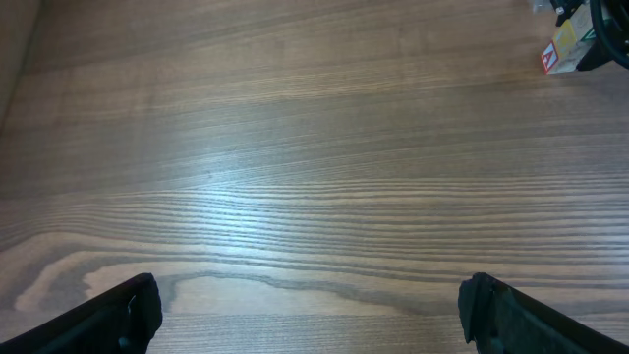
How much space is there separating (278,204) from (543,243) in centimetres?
29.3

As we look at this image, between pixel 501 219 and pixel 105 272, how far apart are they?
1.582 feet

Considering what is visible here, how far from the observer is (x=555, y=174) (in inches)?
13.70

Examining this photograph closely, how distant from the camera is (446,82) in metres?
0.404

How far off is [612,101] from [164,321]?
578 mm

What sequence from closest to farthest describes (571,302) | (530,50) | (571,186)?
(571,302)
(571,186)
(530,50)

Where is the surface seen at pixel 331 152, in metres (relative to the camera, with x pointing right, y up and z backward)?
(0.020, 0.031, -0.402)

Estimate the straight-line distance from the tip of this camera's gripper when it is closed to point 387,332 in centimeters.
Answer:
27.9

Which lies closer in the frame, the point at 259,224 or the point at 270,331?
the point at 270,331

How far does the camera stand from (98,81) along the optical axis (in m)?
0.510

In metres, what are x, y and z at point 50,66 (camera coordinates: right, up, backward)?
(-0.453, 0.190, -0.539)

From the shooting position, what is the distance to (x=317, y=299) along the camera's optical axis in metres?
0.353

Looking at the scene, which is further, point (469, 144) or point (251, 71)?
point (251, 71)

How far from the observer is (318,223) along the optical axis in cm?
37.8

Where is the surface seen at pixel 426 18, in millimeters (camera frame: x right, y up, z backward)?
(153, 221, -438)

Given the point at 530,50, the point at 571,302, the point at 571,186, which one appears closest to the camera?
the point at 571,302

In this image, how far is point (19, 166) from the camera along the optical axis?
48.5cm

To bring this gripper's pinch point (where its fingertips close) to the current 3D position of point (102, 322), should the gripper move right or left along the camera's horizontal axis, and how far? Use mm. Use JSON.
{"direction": "left", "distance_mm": 47}

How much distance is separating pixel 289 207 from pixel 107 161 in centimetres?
28.5

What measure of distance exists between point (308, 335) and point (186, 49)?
17.61 inches

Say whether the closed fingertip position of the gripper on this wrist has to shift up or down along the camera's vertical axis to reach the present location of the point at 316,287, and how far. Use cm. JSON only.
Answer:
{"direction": "down", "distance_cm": 8.9}

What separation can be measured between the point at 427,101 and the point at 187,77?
34.8 centimetres

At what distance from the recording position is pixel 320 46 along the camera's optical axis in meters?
0.455

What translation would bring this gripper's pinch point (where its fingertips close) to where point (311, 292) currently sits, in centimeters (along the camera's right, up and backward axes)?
(-0.4, -9.4, -26.1)

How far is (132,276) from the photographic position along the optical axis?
39.9cm

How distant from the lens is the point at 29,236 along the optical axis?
1.454 ft

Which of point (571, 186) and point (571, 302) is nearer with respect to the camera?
point (571, 302)
